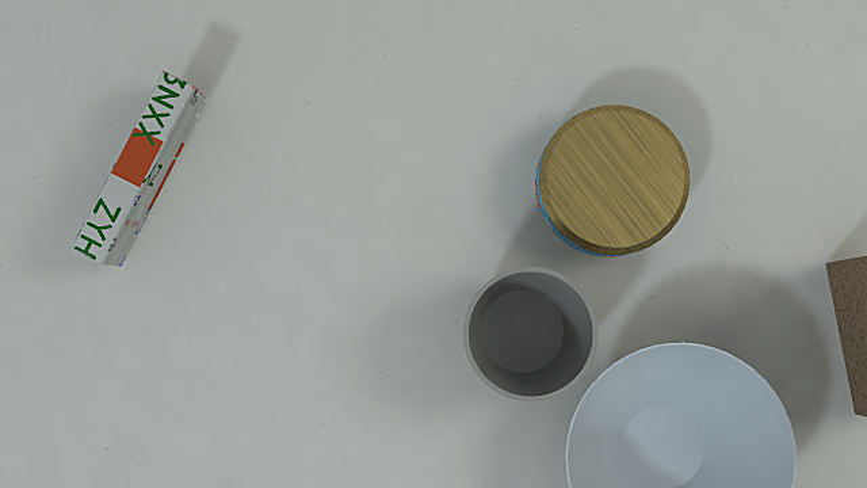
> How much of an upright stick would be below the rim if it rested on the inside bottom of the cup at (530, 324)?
~6cm
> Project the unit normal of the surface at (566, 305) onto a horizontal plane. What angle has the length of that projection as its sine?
~77°
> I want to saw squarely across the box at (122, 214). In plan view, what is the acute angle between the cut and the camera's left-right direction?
~25°
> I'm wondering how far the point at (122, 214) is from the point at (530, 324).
~24cm
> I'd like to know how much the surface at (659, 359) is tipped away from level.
~57°
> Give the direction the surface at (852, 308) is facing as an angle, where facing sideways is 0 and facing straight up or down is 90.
~0°
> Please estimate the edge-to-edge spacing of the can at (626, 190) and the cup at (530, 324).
~2cm
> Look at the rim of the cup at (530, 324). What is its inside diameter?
~7cm
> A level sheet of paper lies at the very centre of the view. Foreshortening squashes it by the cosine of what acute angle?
~3°
